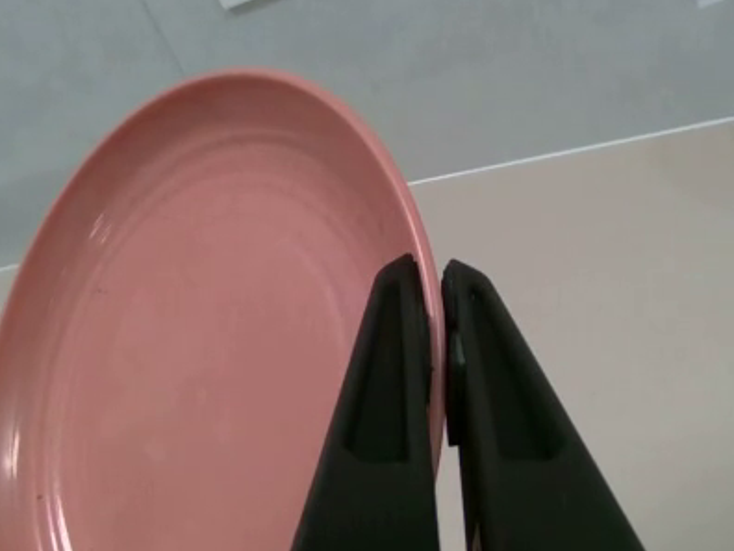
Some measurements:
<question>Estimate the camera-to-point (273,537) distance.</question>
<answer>14.1 cm</answer>
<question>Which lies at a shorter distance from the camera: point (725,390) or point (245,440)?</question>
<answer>point (245,440)</answer>
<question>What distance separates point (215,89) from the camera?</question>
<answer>16.2 cm</answer>
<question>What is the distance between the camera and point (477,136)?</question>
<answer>71.4 cm</answer>
